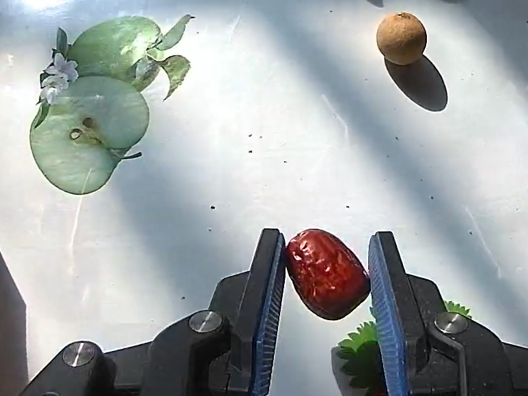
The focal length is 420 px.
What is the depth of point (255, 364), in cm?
7.3
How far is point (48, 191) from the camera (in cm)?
15.3
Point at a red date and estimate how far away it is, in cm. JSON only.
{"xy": [328, 276], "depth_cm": 11.1}
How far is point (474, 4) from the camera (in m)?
0.23
